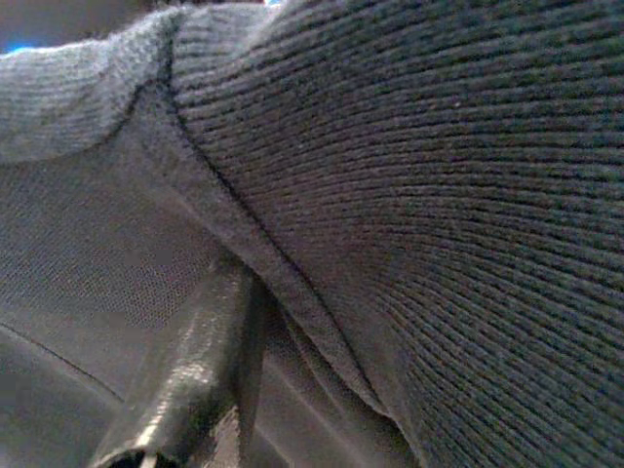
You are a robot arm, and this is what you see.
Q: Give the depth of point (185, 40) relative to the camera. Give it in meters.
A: about 0.059 m
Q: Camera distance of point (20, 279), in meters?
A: about 0.100 m
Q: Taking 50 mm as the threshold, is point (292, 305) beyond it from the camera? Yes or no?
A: yes
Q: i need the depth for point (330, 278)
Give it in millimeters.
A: about 78 mm
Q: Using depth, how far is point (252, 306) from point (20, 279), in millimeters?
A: about 71 mm
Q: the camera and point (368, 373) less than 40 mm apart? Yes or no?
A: no
